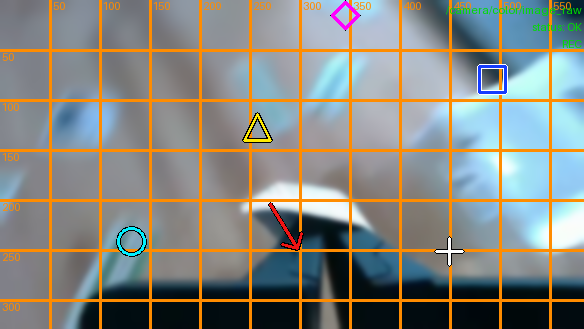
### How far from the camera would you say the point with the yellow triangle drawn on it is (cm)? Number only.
29.1

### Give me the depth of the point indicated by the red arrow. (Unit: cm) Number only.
7.1

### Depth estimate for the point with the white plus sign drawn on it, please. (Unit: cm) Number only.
27.4

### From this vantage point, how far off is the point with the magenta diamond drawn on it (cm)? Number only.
37.8

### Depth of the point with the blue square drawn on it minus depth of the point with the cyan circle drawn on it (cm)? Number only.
14.8

